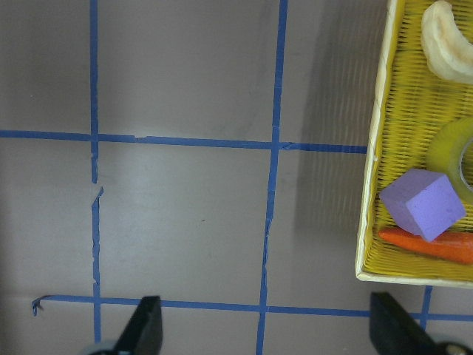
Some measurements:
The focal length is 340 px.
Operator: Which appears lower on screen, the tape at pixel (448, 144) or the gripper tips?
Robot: In the camera image, the gripper tips appear lower than the tape at pixel (448, 144).
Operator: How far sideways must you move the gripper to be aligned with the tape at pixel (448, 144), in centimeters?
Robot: 24.3 centimeters to the right, more or less.
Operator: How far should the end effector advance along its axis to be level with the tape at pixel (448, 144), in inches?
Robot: Close to 10.6 inches.
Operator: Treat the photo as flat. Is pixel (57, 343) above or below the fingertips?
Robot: In the photo, pixel (57, 343) is below the fingertips.
